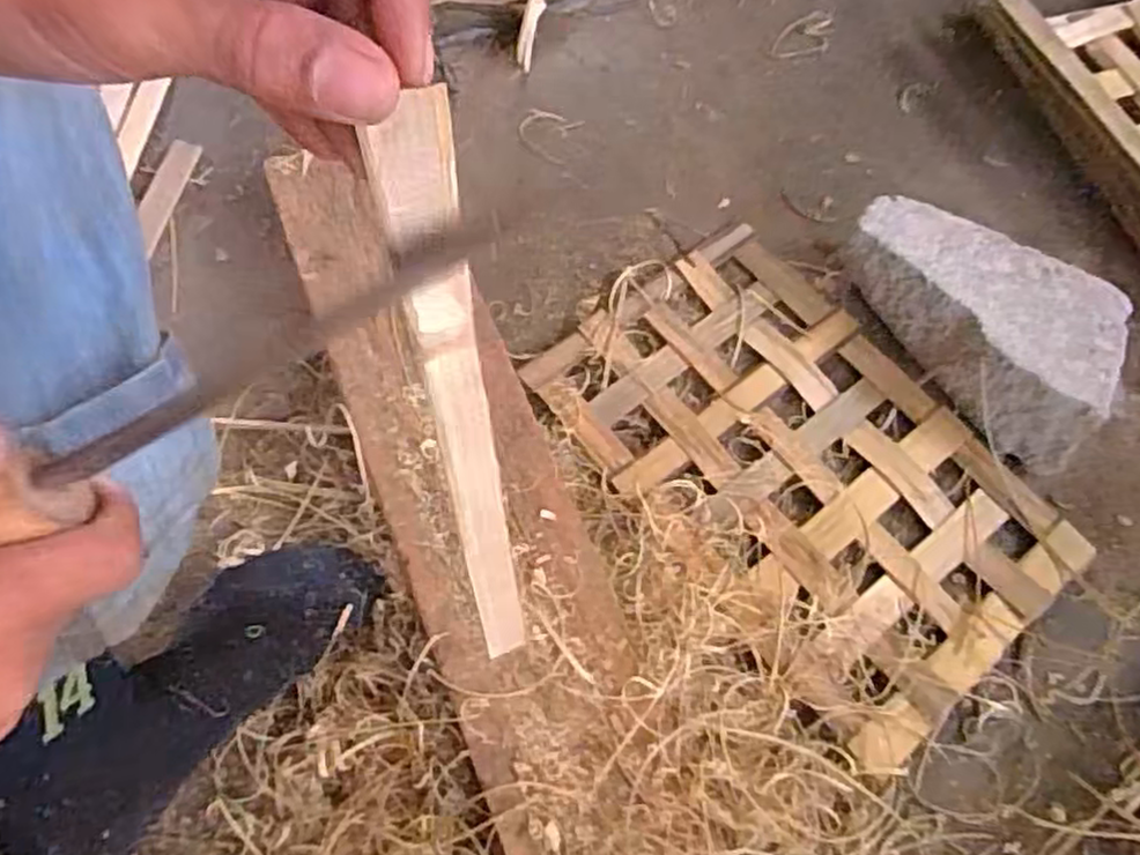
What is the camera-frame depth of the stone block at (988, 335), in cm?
59.6
